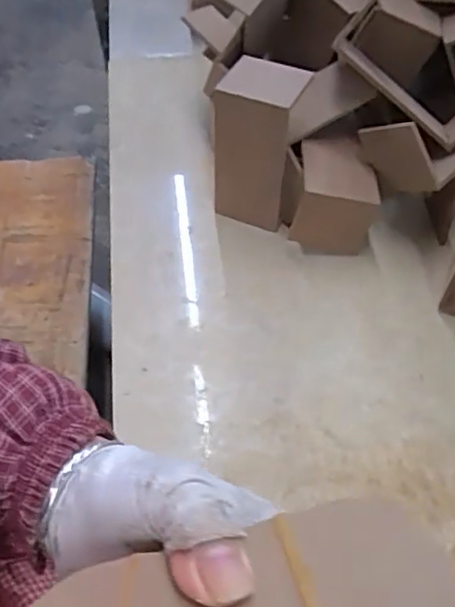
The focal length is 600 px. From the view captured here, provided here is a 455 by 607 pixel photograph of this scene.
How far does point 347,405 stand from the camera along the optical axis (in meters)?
0.43

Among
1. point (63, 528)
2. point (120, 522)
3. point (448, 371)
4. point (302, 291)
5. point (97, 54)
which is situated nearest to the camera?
point (120, 522)

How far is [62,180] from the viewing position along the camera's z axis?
3.094ft

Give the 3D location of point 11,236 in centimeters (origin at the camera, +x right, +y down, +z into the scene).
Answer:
(-30.9, -9.6, 85.6)

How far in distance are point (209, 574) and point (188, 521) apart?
0.02 meters

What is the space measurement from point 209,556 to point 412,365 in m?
0.31

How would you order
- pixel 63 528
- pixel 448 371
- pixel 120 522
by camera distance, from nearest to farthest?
1. pixel 120 522
2. pixel 63 528
3. pixel 448 371

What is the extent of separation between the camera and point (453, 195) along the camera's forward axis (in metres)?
0.49

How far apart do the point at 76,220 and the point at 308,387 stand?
0.55m

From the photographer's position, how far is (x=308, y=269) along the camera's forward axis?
0.52 m

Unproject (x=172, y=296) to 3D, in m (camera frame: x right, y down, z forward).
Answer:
(-0.045, -0.006, 0.491)

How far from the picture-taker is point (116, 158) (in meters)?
0.60

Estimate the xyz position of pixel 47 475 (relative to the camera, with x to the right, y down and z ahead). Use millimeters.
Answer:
(-78, 74, 259)

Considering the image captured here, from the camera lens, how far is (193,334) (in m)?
0.47

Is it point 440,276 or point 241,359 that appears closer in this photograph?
point 241,359

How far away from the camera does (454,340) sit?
47.1 cm

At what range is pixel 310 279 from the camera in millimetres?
513

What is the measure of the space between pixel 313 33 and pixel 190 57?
6.07 inches

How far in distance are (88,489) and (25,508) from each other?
0.04 metres

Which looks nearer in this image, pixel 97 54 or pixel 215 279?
pixel 215 279

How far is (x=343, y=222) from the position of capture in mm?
504

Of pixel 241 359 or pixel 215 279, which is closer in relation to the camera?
pixel 241 359

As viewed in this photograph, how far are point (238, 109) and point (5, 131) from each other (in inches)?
56.47
